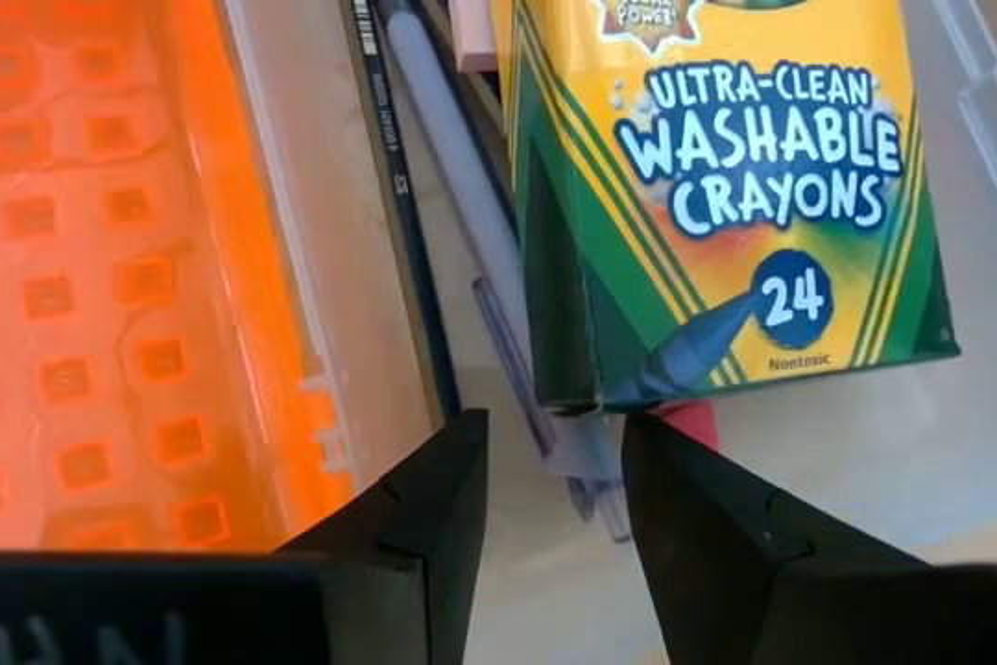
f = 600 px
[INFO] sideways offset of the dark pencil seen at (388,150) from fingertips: left 35 millimetres
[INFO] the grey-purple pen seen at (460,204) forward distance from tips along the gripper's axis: 31 millimetres
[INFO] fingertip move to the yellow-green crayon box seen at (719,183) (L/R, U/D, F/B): right 22 millimetres, then up 47 millimetres, then back 5 millimetres
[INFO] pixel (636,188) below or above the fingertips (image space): above
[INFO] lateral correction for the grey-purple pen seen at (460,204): left 19 millimetres
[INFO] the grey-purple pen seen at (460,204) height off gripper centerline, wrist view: up 39 millimetres
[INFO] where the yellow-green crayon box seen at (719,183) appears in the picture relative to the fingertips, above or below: above
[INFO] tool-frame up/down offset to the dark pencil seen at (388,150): up 49 millimetres
